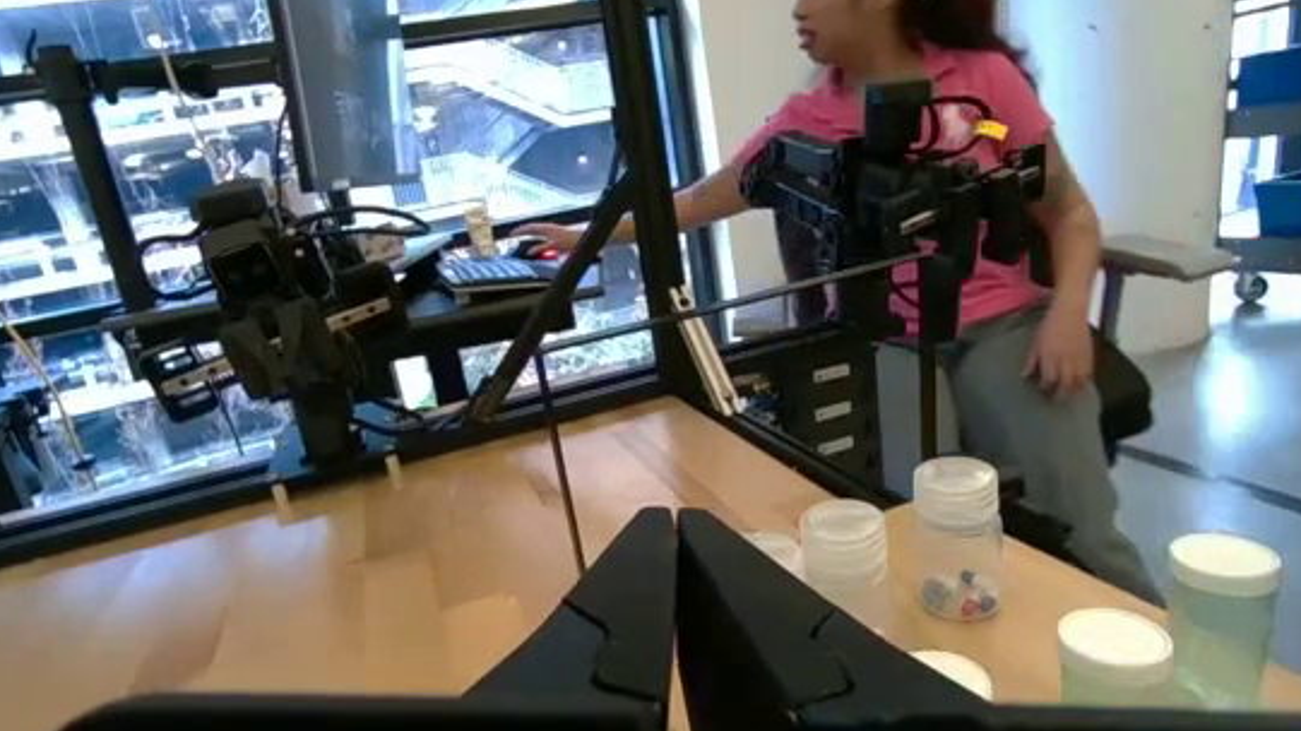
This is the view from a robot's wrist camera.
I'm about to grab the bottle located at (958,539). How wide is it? roughly 3.4 cm
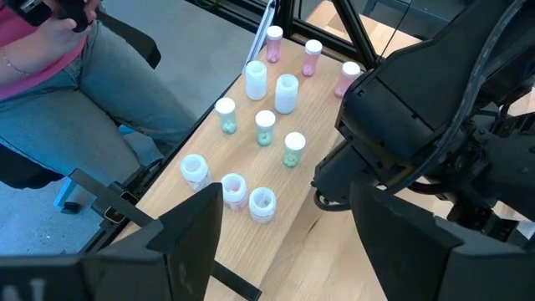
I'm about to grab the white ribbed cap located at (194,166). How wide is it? roughly 3.3 cm
